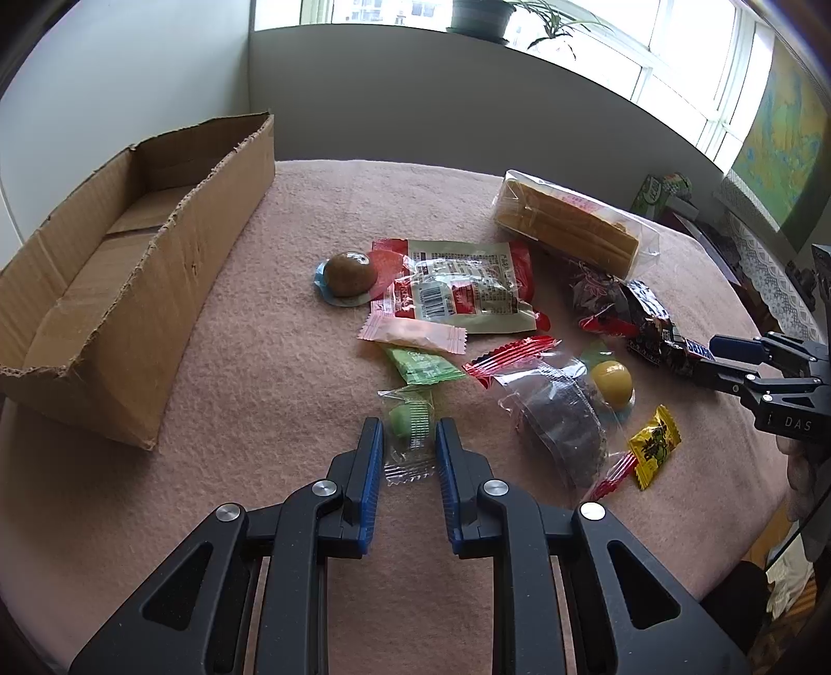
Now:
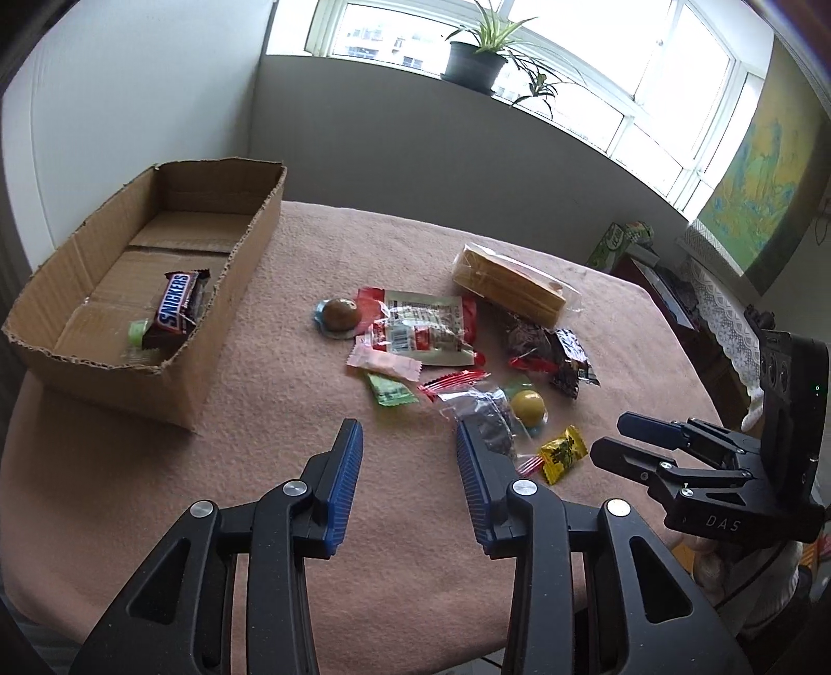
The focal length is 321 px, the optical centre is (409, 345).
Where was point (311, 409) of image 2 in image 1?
[307, 411]
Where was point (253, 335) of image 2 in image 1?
[231, 312]
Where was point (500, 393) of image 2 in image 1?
[580, 368]
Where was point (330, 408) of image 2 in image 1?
[334, 407]
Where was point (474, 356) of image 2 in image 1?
[535, 318]
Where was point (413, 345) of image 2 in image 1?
[452, 307]
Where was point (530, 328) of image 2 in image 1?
[600, 278]
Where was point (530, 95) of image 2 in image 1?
[547, 37]
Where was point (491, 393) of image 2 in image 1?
[569, 369]
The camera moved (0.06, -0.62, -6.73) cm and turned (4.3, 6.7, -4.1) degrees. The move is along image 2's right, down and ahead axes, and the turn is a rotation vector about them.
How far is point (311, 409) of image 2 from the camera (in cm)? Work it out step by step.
Match in image 1: (307, 411)
Lens distortion: small
Corrected for the turn = (307, 411) rotated by (-4.3, -6.7, 4.1) degrees = (256, 431)
Parallax in x = 256 - 311 = -55 px
Pixels from centre = 256 - 409 = -153 px
Depth = (focal length * move right - pixels from centre * move ahead) / parallax = (321 * 0.06 - (-153) * (-6.73)) / (-55) = (19.26 - 1029.69) / (-55) = -1010.43 / (-55) = 18.4 cm
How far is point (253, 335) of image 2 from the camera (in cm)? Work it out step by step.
Match in image 1: (231, 312)
Lens distortion: too large to triangulate
Depth by eye ~ 20.7 cm
